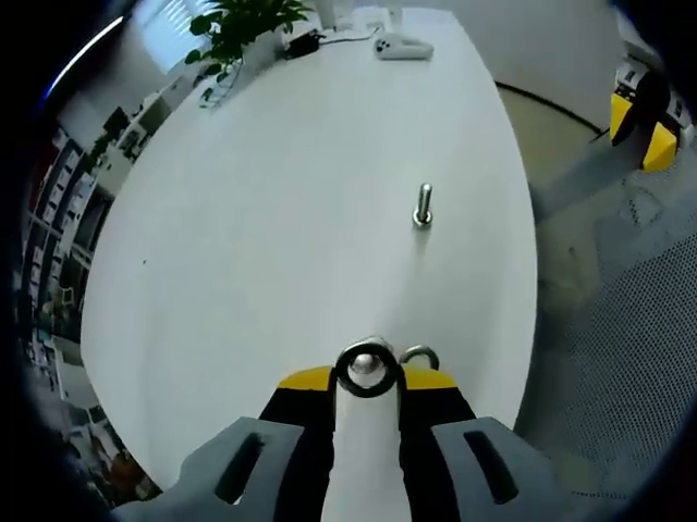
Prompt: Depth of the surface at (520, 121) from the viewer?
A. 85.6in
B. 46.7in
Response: B

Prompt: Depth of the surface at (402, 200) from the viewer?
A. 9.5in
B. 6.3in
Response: A

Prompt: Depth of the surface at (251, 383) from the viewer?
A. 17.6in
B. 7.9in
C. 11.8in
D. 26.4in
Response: B

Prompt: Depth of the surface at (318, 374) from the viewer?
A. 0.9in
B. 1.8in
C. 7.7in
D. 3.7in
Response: D

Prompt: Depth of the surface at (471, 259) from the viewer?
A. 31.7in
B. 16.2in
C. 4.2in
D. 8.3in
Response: D

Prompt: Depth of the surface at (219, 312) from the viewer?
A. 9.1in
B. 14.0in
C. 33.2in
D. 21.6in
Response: A

